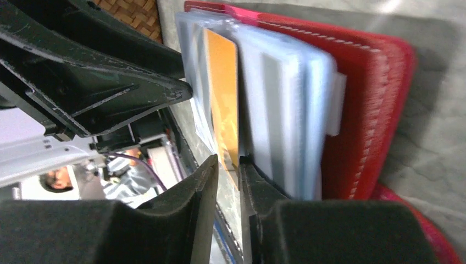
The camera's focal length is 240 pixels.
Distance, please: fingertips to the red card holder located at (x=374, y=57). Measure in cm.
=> 10.8
